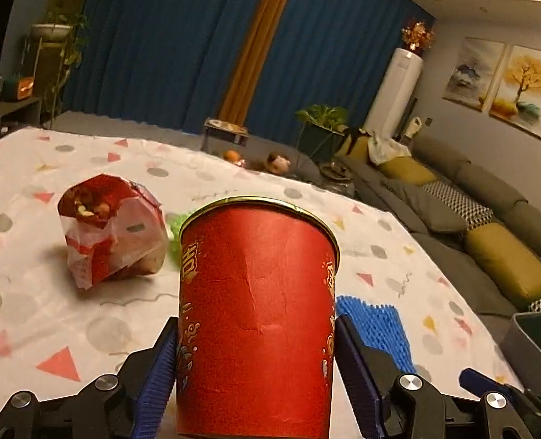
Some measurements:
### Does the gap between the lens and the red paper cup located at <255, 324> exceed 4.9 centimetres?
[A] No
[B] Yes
B

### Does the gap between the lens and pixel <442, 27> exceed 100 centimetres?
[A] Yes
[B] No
A

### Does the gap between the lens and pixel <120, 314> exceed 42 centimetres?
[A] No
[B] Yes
A

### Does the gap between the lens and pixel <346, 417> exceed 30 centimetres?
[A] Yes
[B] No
B

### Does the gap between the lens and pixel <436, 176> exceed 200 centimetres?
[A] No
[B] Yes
B

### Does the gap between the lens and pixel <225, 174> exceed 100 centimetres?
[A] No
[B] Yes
A

